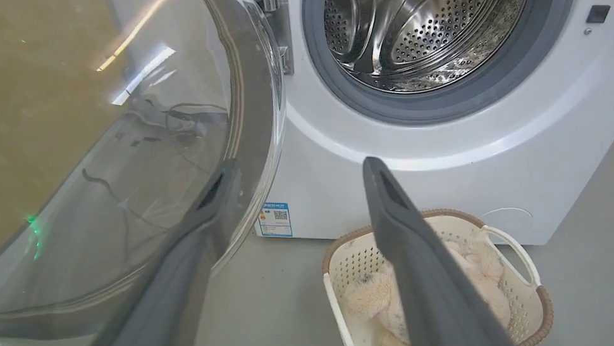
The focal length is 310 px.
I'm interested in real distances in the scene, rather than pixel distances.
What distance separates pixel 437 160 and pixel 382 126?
0.115 metres

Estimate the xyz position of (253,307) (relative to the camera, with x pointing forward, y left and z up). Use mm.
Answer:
(622, 104, -260)

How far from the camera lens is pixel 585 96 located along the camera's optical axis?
409mm

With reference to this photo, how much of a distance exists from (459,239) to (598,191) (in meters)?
0.514

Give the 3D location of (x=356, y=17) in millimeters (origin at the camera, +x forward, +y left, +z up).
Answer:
(730, -122, 381)

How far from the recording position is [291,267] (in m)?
0.681

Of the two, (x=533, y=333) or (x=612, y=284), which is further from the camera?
(x=612, y=284)

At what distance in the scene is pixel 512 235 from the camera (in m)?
0.613

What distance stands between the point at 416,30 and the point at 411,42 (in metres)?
0.032

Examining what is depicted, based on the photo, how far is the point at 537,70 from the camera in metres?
0.414

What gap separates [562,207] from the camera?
0.554 metres

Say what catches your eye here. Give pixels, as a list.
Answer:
- door glass (64, 118)

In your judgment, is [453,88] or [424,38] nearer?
[453,88]

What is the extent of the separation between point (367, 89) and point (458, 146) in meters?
0.185

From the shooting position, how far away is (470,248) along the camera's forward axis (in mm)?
545

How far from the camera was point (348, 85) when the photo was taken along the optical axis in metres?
0.458

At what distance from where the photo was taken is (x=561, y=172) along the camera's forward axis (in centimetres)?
50.1
